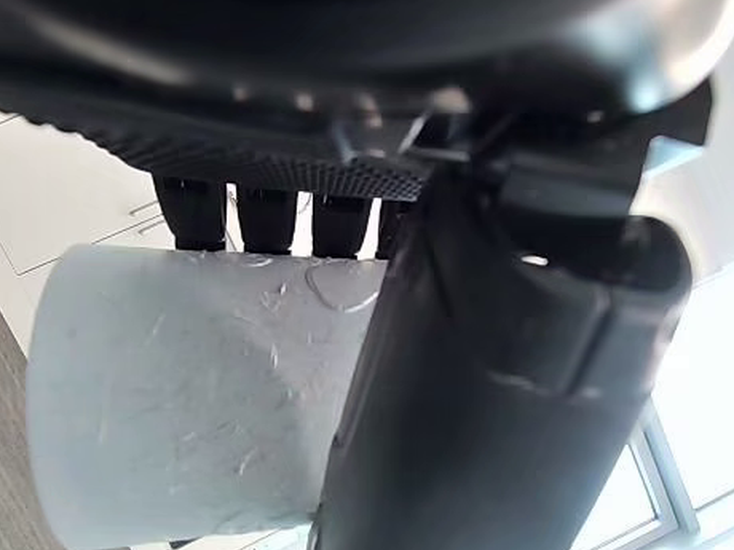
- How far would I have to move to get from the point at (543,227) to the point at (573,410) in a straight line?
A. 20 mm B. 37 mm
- A. 20 mm
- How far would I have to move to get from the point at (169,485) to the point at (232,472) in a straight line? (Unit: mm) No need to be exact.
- 12 mm
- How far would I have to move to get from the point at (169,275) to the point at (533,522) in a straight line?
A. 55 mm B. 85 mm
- B. 85 mm
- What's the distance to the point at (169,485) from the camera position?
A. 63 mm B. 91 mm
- B. 91 mm
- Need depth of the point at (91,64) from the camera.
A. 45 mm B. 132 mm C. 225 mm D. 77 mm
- A. 45 mm
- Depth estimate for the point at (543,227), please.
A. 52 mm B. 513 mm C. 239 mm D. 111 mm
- A. 52 mm
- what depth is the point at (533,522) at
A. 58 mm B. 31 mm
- A. 58 mm
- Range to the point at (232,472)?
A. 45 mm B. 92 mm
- B. 92 mm
